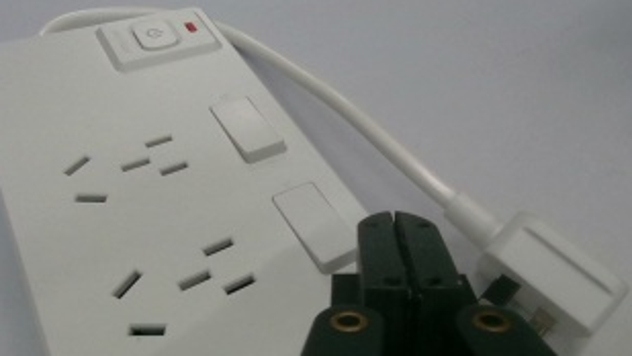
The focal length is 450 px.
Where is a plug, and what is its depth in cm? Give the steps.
Position in the image: (571, 291)
Opposite edges: (453, 202), (601, 321)
Apparent span = √((601 − 453)² + (321 − 202)²) = 190 px
Actual span ≈ 5.1 cm
Depth = focal length × actual span / apparent span = 450 × 5.1 / 190 = 12.1 cm
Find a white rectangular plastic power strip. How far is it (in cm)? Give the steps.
Position in the image: (187, 213)
Opposite edges: (24, 265), (334, 173)
Apparent span = √((334 − 24)² + (265 − 173)²) = 323 px
Actual span ≈ 8.4 cm
Depth = focal length × actual span / apparent span = 450 × 8.4 / 323 = 11.7 cm
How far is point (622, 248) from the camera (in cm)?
16.7
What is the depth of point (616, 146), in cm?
20.3
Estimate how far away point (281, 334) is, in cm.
10.5
